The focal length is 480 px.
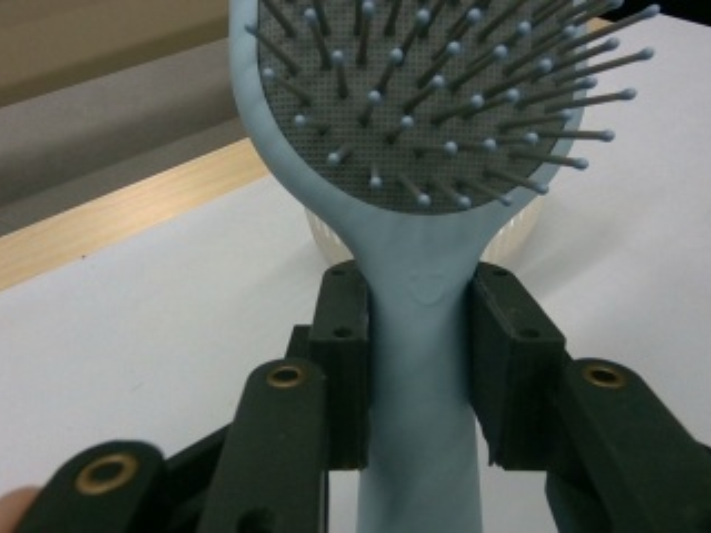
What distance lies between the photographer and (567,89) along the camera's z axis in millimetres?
82

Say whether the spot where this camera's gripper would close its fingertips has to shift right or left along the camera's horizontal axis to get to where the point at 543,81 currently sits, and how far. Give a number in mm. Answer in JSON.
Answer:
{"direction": "right", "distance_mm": 19}

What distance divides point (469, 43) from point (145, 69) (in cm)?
251.8

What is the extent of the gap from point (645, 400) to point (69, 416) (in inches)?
10.37

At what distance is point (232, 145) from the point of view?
452 mm

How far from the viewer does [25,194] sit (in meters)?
1.638

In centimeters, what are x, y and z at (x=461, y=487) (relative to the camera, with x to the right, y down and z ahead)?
(2.0, 4.3, 9.2)

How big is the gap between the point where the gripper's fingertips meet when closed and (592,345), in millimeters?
173

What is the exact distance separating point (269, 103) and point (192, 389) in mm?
200

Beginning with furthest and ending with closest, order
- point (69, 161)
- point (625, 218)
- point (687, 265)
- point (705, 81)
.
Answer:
1. point (69, 161)
2. point (705, 81)
3. point (625, 218)
4. point (687, 265)

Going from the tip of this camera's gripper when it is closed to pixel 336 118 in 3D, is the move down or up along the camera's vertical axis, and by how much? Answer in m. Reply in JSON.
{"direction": "up", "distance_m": 0.033}

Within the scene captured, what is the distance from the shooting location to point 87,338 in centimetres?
28.0

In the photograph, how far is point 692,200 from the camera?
1.016 feet

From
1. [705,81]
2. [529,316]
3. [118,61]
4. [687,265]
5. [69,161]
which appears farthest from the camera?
[69,161]

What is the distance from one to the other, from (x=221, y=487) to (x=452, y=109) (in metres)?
0.067

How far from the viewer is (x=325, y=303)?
3.49 inches

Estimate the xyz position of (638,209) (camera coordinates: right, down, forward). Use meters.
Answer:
(0.187, -0.037, 0.308)

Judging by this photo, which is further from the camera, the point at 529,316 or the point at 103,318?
the point at 103,318

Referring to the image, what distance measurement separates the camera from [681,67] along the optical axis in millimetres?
426

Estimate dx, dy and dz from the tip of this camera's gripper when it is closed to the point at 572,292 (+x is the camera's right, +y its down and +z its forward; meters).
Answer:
(0.109, 0.007, 0.155)

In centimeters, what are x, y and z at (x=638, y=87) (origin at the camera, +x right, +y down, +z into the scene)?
(24.9, -15.7, 41.0)

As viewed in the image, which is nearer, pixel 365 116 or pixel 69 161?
pixel 365 116

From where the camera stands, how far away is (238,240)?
325 millimetres

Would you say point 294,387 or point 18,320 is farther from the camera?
point 18,320

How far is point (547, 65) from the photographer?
0.078 metres

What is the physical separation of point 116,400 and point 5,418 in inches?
2.19

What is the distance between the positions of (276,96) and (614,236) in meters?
0.274
